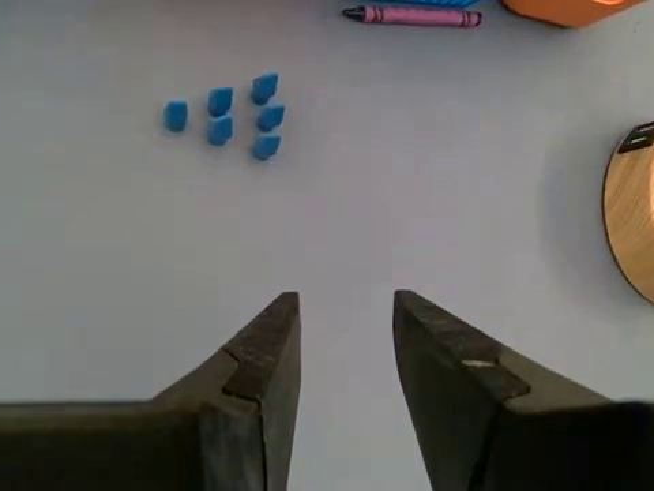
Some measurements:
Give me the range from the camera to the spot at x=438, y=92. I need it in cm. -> 27.1 cm.
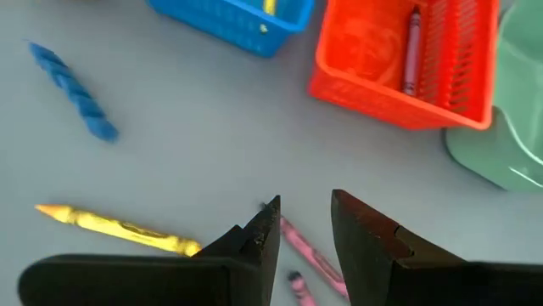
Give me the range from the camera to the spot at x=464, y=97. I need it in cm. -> 18.0 cm.
